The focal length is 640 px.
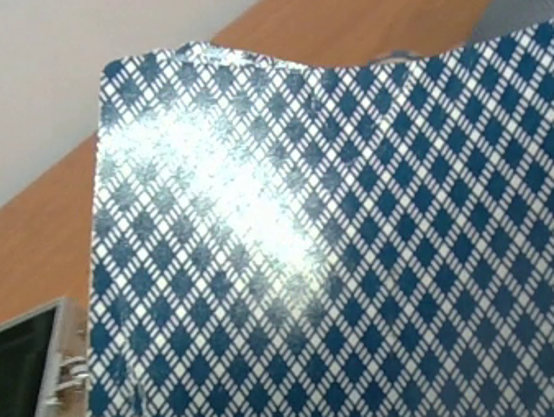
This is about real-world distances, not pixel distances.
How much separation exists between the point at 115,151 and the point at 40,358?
28.8 centimetres

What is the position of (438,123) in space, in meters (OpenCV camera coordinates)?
(0.017, -0.009, 0.067)

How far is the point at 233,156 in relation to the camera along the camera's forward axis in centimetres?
7.1

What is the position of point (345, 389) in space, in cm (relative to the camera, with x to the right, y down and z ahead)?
(0.7, 1.8, 6.2)

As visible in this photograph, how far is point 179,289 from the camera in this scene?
0.220 ft

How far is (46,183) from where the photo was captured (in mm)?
558

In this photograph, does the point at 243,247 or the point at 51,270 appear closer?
the point at 243,247

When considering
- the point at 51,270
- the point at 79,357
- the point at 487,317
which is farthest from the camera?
the point at 51,270

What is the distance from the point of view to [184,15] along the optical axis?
1.979 feet

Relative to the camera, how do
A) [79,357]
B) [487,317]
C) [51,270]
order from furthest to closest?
[51,270] > [79,357] > [487,317]

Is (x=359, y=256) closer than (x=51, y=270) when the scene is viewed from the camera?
Yes

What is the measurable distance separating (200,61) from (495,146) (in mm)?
34

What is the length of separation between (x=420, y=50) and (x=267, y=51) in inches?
5.75

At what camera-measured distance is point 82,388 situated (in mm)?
321

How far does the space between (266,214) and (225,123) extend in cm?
1.1

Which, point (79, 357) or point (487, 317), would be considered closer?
point (487, 317)

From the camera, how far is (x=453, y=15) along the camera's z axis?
43.6 cm

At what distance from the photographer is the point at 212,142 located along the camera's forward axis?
72mm

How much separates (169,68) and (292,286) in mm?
29

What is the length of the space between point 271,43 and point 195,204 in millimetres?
488

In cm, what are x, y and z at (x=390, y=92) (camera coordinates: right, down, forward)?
(1.2, -1.2, 7.0)

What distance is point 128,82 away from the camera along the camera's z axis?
0.245 feet

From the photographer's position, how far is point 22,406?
0.30 m
